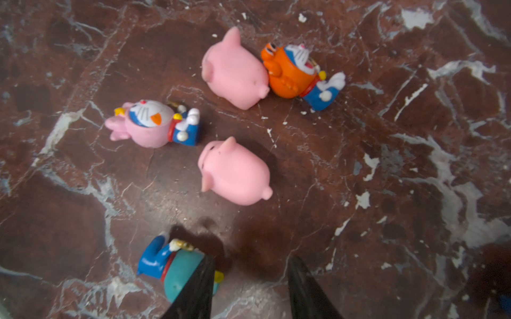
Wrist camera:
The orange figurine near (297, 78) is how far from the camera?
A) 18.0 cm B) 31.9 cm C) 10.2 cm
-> C
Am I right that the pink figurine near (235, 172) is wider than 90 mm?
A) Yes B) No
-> B
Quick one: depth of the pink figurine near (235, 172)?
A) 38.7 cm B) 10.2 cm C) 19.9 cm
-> B
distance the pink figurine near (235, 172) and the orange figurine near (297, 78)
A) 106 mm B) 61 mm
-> B
